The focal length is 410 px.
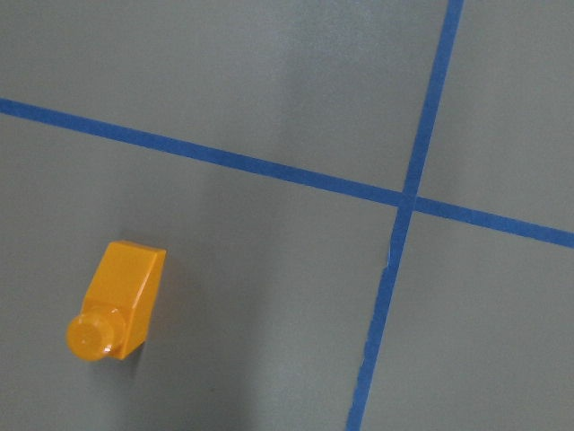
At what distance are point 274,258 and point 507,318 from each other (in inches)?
6.27

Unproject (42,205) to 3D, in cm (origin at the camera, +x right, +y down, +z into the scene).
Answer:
(-16.3, -0.6, 27.4)

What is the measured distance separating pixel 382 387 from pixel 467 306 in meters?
0.078

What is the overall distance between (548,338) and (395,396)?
109 mm

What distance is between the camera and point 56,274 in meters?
0.275

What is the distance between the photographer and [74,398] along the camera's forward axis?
0.276 metres

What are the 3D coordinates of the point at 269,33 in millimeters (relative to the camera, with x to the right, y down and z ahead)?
(-12, -119, 274)

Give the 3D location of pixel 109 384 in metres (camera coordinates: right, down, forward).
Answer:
(-0.119, 0.113, 0.275)

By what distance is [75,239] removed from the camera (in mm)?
275

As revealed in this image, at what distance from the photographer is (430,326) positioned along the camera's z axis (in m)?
0.275

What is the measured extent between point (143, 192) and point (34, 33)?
128mm

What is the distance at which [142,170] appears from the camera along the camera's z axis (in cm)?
27.4

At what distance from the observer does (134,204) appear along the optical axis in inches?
10.81

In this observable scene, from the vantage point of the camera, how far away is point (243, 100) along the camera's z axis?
27.4 centimetres

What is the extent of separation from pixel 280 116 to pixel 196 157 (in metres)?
0.061

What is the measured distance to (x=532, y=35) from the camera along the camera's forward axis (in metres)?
0.273

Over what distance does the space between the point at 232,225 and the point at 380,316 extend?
4.53 inches

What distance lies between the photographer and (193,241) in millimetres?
275
